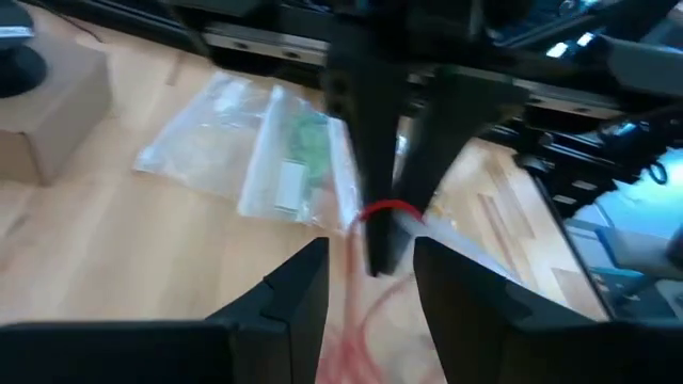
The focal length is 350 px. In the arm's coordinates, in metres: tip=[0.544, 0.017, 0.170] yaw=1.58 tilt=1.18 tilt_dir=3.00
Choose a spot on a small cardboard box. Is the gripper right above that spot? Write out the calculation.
Small cardboard box: pixel (50, 116)
Where the gripper would land: below the picture
Gap right in the picture ≈ -0.183 m
Gap up in the picture ≈ 0.133 m
Picture right, in the arm's axes = (cos(yaw), sin(yaw)) = (cos(1.58), sin(1.58)) = (-0.009, 1.000)
Picture up, in the arm's axes = (-sin(yaw), cos(yaw)) = (-1.000, -0.009)
Move = gap right * picture right + gap up * picture up = -0.183 * (-0.009, 1.000) + 0.133 * (-1.000, -0.009) = (-0.131, -0.184) m
New position = tip + move = (0.544, 0.017) + (-0.131, -0.184) = (0.413, -0.167) m
Distance to move = sqrt((-0.131)^2 + (-0.184)^2) = 0.226 m
Lined up (within 0.02 m)? 0.226 >= 0.02, so no
